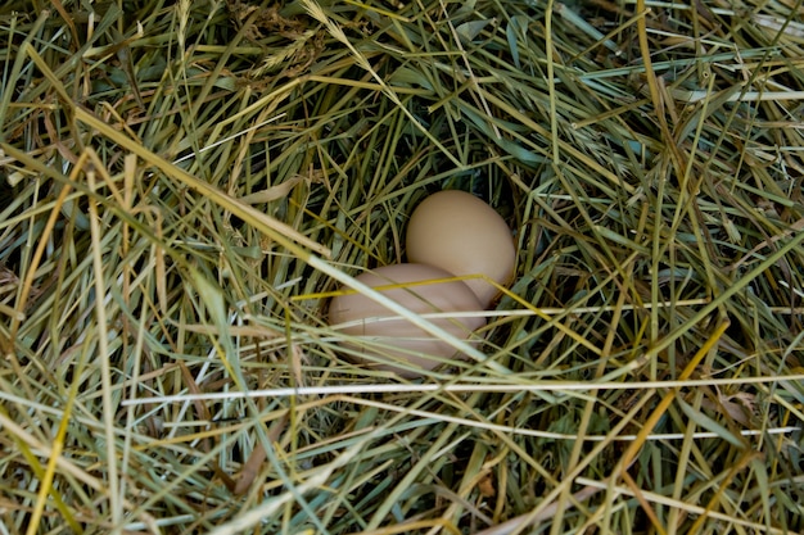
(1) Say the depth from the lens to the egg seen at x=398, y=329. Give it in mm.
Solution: about 444 mm
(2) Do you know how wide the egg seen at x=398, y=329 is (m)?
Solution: about 0.04 m
